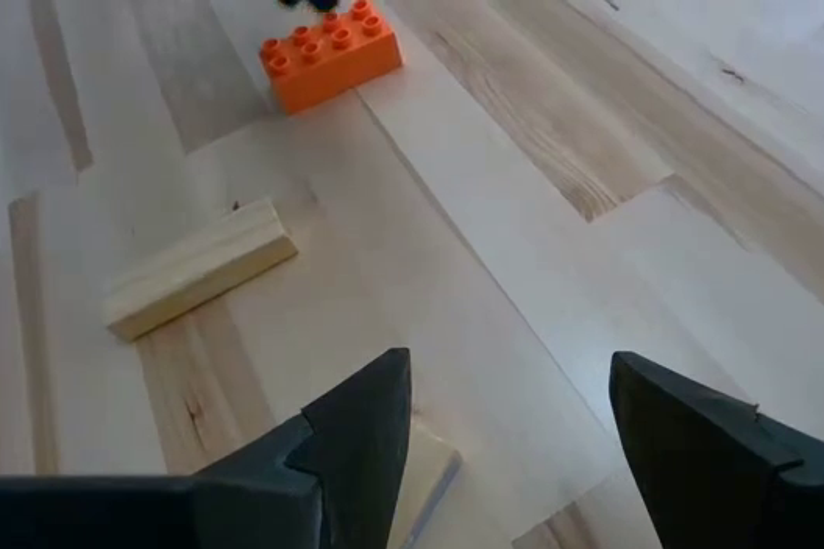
If the camera stays put, does the long tan block at (x=244, y=244) need to go right or left to end up horizontally centred? Answer: Right.
Looking across the image horizontally, which side of the orange studded brick at (x=333, y=55) are the gripper fingers on? Answer: Right.
Which vertical direction in the image leads the gripper toward the orange studded brick at (x=333, y=55)? Answer: Up.
